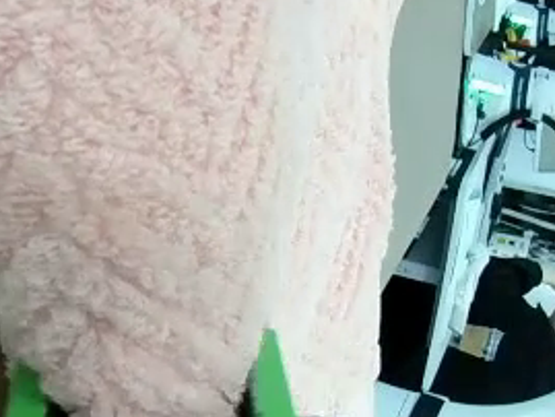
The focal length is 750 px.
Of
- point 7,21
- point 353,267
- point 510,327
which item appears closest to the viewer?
point 7,21

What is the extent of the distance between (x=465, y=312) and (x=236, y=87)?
6.628 feet

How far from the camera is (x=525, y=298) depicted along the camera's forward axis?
2229 millimetres

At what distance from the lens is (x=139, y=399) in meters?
0.12

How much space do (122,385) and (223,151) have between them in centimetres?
4.2

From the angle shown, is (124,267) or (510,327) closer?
(124,267)

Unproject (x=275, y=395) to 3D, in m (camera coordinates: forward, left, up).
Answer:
(0.127, 0.000, -0.032)

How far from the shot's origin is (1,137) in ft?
0.34

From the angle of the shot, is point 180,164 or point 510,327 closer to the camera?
point 180,164

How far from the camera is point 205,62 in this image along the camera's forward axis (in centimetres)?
11.5

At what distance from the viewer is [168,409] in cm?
12.5

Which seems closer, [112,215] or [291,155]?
[112,215]

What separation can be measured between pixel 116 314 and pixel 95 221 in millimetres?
16

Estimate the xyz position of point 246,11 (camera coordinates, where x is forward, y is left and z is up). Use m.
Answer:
(0.117, 0.005, 0.032)

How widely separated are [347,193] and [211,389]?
0.293 feet

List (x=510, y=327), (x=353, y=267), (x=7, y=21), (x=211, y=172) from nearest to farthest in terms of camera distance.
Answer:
(x=7, y=21) < (x=211, y=172) < (x=353, y=267) < (x=510, y=327)

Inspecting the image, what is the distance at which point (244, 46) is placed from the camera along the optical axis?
0.389 feet

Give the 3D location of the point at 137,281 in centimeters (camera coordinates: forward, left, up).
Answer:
(11.7, 2.2, -1.2)

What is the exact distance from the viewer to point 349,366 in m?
0.23

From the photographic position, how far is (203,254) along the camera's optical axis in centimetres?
12.2

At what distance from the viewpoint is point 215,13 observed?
4.48 inches

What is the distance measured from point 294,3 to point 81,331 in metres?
0.07
